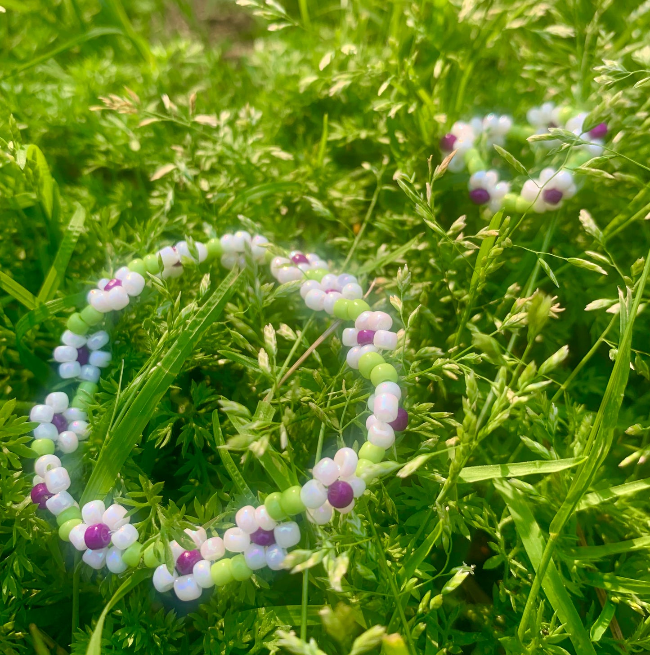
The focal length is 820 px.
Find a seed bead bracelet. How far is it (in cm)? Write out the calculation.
Position in the image: (253, 521)
Edges: (58, 529), (389, 317)
Apparent size = sqrt((389 - 58)^2 + (529 - 317)^2) = 393 px
Physical size: about 6.2 cm
Depth = focal length * physical size / apparent size = 820 * 6.2 / 393 = 12.9 cm
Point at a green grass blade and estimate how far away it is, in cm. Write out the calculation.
Position in the image: (154, 392)
Edges: (82, 504), (235, 268)
Apparent size = sqrt((235 - 82)^2 + (504 - 268)^2) = 281 px
Physical size: about 4.4 cm
Depth = focal length * physical size / apparent size = 820 * 4.4 / 281 = 12.8 cm
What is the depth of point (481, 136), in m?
0.161
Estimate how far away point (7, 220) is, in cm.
15.9
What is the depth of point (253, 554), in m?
0.123
